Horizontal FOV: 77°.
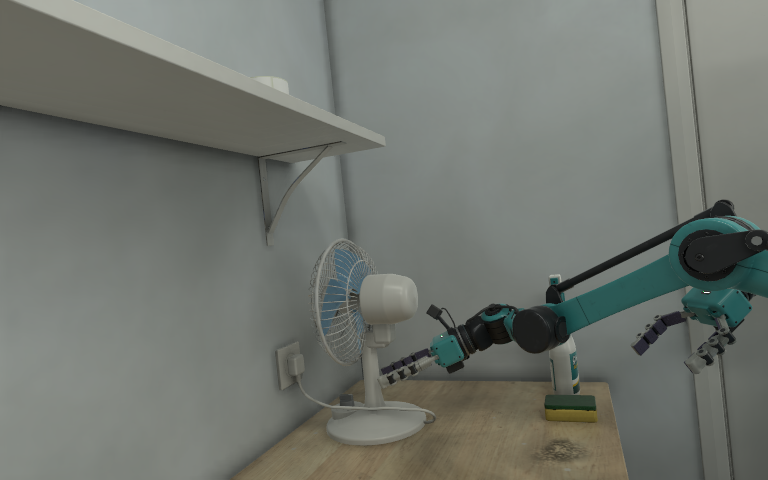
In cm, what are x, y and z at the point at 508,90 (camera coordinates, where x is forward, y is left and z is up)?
(121.6, -31.2, 37.4)

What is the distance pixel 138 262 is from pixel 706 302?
2.952 feet

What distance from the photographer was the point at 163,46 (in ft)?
1.579

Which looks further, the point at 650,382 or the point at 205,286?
the point at 650,382

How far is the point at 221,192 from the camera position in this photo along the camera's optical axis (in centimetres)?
90.5

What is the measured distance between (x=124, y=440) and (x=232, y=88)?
49.8 cm

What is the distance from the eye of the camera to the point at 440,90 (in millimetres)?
1279

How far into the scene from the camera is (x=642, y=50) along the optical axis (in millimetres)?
1106

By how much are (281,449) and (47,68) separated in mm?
761

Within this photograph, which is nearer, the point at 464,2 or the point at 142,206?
the point at 142,206

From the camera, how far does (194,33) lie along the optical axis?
878 millimetres

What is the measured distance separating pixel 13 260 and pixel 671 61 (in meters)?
1.257

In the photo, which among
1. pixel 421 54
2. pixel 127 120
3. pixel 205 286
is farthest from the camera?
pixel 421 54

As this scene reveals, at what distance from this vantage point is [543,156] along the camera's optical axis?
119.3 centimetres

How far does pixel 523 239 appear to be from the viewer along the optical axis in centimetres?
121.8

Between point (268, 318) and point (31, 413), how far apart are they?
474 mm

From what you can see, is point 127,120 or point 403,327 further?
point 403,327

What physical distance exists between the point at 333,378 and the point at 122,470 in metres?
0.617

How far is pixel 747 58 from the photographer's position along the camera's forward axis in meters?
1.041

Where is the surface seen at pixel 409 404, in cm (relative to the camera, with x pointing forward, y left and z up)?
(107.5, -5.6, -36.4)

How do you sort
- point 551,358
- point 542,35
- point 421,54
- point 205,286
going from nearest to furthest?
point 205,286 → point 551,358 → point 542,35 → point 421,54

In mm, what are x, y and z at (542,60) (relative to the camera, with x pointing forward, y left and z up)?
(1185, -387, 438)

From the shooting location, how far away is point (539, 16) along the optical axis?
1.183 m
